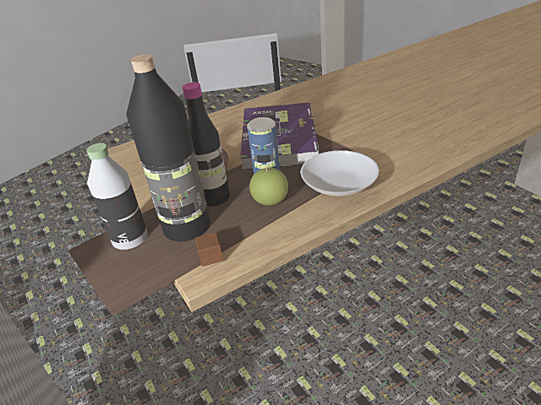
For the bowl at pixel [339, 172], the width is 15 centimetres.
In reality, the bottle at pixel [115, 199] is 6 centimetres wide.
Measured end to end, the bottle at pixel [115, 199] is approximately 19 centimetres.
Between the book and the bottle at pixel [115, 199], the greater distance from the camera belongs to the book.
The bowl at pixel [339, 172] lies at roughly 92 centimetres from the camera.
